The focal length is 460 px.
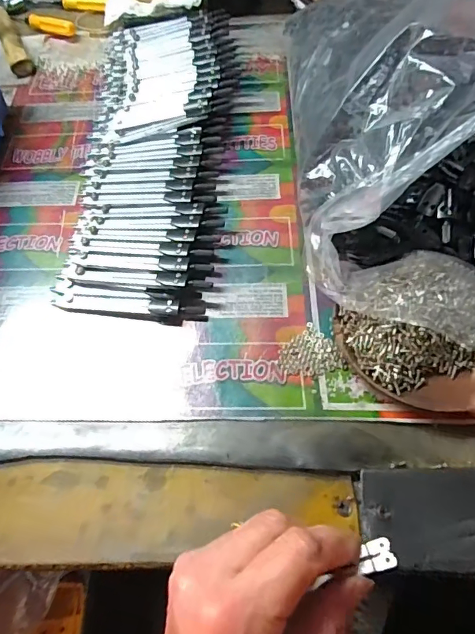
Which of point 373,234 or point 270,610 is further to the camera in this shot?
point 373,234

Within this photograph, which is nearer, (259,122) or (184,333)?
(184,333)

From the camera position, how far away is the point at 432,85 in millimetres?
269

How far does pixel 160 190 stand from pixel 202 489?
23.1cm

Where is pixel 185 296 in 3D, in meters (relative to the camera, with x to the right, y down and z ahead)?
(-0.038, -0.016, 0.331)

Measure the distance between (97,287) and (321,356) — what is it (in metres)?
0.169

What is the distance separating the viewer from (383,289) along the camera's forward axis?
30.9 centimetres

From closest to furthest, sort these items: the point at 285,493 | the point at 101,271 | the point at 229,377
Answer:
the point at 285,493 < the point at 229,377 < the point at 101,271

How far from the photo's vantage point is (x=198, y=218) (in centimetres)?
35.2

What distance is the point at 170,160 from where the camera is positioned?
38.8cm

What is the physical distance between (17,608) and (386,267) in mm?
575

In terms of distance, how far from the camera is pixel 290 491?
278mm

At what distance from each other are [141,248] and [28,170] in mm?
160

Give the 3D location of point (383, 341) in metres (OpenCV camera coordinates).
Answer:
(0.091, 0.015, 0.296)

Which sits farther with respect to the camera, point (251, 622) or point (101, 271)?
point (101, 271)

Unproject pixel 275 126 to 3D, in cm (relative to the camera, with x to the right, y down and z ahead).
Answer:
(3.6, -18.1, 42.9)

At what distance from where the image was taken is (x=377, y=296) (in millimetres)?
307

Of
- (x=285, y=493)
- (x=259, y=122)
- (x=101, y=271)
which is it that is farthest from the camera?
(x=259, y=122)

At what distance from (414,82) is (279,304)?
16.4cm

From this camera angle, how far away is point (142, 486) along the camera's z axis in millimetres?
280

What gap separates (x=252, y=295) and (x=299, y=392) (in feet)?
0.268

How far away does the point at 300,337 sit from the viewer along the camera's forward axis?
1.058ft

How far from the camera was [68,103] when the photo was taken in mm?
457
